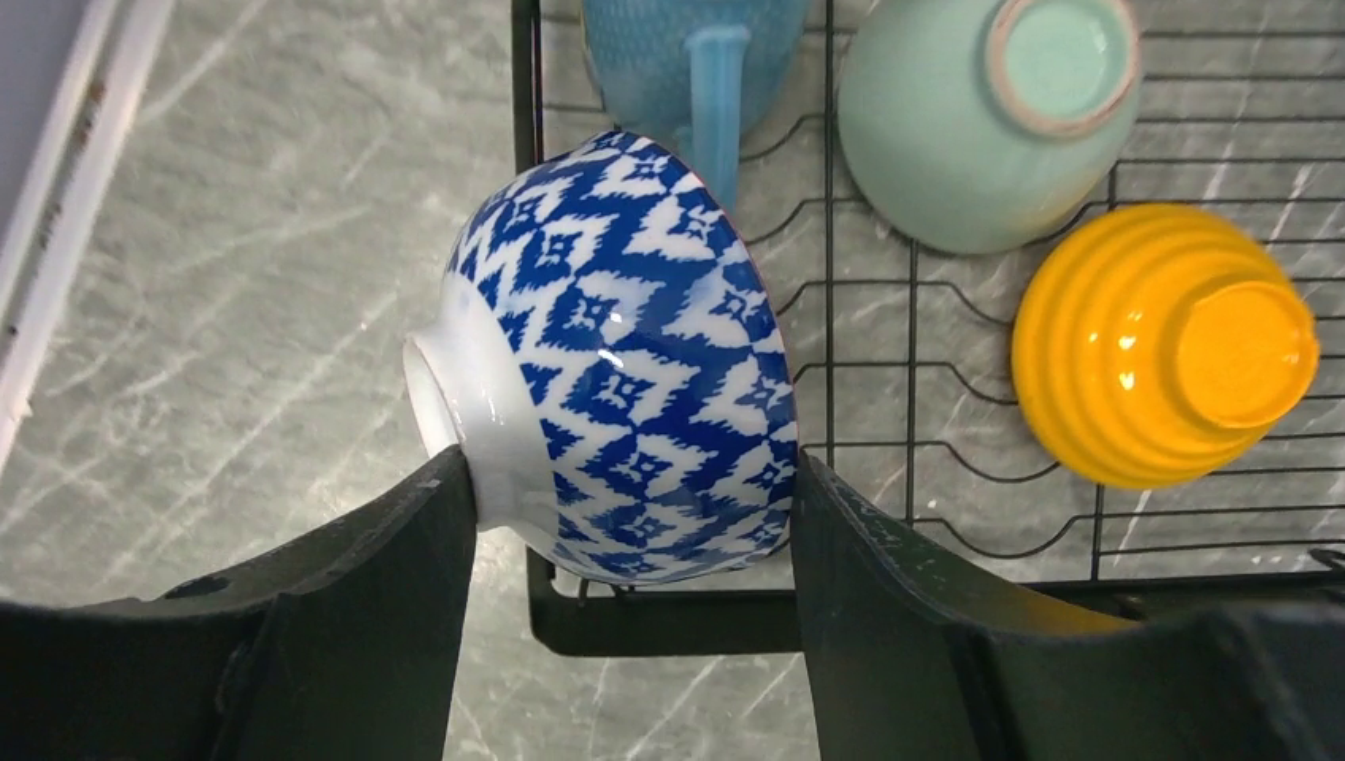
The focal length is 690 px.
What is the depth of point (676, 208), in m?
0.133
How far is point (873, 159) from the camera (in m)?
0.272
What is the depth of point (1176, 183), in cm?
32.2
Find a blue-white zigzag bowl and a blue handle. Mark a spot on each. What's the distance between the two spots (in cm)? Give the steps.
Blue-white zigzag bowl: pixel (600, 371), depth ≈ 12.7 cm
Blue handle: pixel (716, 43), depth ≈ 19.3 cm
Gap across the image ≈ 9.8 cm
Depth gap = 19.3 - 12.7 = 6.6 cm
Total distance = sqrt(gap across the image^2 + depth gap^2) = sqrt(9.8^2 + 6.6^2) = 11.8 cm
